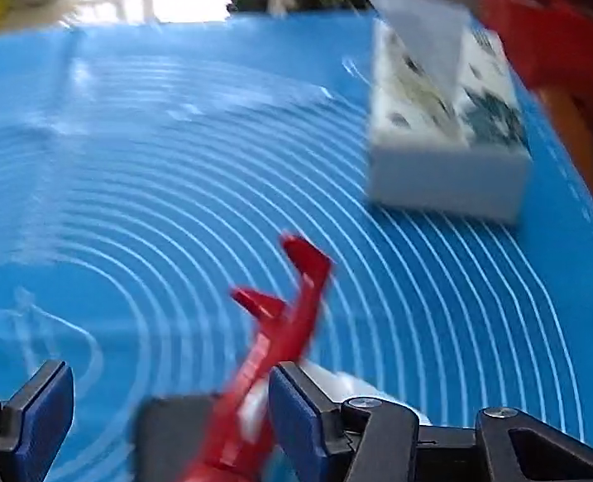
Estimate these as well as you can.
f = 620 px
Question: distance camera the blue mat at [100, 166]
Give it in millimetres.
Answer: 372

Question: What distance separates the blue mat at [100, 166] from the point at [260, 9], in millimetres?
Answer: 275

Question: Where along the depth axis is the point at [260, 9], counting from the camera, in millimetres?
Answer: 564

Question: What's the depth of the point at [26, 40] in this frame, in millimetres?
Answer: 490

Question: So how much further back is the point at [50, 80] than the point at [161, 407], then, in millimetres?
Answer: 221

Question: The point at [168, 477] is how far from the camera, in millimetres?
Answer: 201

